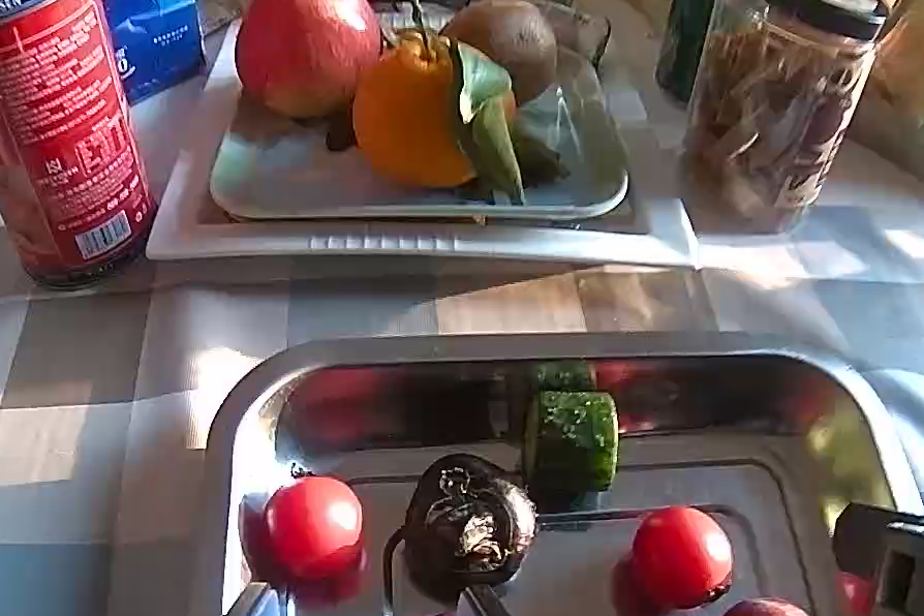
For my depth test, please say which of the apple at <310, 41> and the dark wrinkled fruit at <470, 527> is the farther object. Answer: The apple sits farther back.
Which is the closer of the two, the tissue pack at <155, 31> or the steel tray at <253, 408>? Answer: The steel tray is the nearer one.
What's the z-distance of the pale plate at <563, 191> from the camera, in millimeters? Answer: It's about 325 millimeters away.
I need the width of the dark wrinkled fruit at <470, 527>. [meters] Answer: Around 0.042 meters, I'd say.
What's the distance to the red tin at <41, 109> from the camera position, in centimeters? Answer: It's roughly 26.2 centimeters from the lens.
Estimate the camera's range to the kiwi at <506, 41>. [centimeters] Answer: The depth is 32.9 centimeters.
